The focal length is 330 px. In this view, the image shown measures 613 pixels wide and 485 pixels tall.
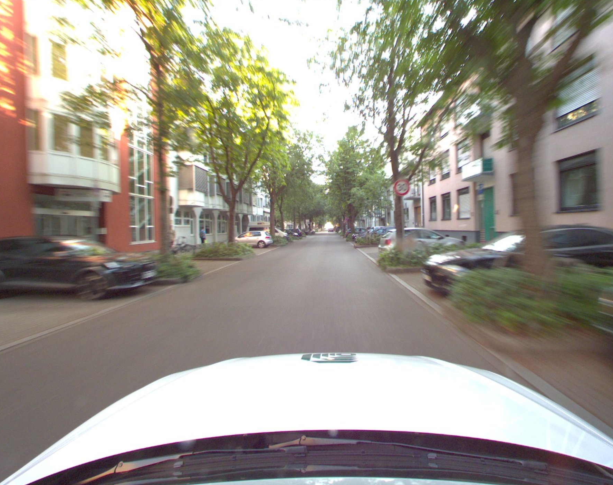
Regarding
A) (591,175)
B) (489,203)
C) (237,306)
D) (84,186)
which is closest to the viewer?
(237,306)

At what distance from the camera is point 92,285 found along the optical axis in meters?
8.28

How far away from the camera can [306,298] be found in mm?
7280

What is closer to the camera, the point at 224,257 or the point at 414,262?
the point at 414,262

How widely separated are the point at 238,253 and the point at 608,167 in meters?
15.7

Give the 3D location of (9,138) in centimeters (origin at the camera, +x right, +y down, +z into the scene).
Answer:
(-1064, -370, 1250)

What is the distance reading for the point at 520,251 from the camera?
4.58 metres

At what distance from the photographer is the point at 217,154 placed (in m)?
18.8

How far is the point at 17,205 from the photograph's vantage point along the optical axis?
12872 mm

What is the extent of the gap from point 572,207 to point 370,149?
302 inches

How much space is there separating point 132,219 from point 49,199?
521 centimetres

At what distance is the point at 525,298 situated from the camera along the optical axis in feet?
14.4

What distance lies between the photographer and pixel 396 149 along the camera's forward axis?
12620 mm

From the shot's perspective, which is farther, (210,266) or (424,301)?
(210,266)

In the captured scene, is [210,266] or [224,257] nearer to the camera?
[210,266]

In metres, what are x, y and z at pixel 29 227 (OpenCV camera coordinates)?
(-10.46, -0.57, 13.34)

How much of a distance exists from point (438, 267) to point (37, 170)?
14.9 m

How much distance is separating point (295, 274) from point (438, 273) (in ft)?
17.4

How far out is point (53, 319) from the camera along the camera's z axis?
22.0 feet

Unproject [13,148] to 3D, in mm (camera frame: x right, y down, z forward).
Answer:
(-10574, -3406, 12638)

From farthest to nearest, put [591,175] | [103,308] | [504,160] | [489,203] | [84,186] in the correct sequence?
[489,203]
[504,160]
[84,186]
[591,175]
[103,308]

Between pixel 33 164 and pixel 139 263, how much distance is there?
27.5 ft

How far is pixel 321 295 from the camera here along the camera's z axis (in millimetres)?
7505
